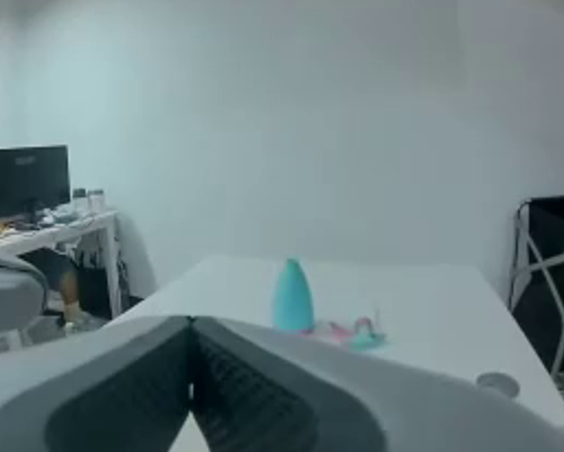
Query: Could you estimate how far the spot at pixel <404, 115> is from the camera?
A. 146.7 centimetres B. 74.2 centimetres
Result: A
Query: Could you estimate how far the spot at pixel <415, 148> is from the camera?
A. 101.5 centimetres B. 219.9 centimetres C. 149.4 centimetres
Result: C
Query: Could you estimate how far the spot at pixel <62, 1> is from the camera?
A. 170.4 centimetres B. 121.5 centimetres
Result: A
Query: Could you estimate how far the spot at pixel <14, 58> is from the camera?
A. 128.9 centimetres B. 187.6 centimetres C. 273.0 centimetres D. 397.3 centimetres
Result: B
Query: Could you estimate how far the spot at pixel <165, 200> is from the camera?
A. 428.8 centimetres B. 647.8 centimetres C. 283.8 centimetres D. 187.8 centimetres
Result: D
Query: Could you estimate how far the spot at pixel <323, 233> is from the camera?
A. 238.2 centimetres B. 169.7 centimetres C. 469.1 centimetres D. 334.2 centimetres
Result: B
